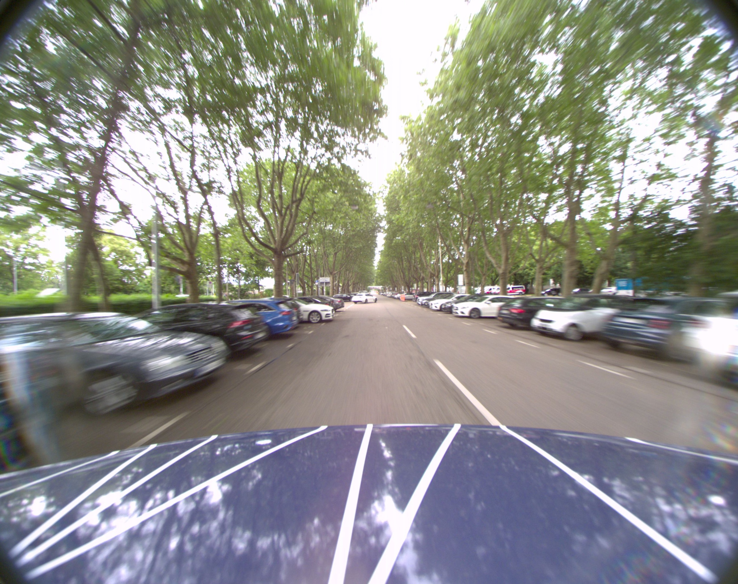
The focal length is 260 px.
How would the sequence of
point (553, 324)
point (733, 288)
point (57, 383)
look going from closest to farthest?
point (57, 383) < point (553, 324) < point (733, 288)

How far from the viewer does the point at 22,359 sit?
3.34m

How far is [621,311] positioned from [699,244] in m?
11.8

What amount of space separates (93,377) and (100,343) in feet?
6.46

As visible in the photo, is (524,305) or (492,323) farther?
(492,323)

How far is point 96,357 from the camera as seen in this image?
3.73 meters

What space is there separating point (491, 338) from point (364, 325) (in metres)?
5.89

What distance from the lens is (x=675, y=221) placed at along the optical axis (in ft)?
49.6

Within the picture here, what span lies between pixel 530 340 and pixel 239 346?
369 inches

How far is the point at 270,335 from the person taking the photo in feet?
28.6

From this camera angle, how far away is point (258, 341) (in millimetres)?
6846

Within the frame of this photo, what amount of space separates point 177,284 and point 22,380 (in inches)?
1641

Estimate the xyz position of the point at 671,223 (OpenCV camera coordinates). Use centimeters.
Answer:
(1723, -405, 1481)

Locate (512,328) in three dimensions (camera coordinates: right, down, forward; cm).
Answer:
(646, 154, 1182)

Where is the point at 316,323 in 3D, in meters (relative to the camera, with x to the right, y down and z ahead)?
(-2.81, 1.49, 13.50)

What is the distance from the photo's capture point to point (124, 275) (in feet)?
138

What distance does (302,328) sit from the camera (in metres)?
12.4

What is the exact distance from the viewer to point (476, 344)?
847 centimetres

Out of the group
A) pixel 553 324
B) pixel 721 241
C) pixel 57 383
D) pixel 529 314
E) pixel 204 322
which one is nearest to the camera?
pixel 57 383

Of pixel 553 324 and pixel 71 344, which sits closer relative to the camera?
pixel 71 344

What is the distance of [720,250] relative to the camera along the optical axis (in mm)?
13093

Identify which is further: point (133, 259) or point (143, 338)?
point (133, 259)

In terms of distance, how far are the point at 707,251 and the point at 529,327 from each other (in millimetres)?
12727
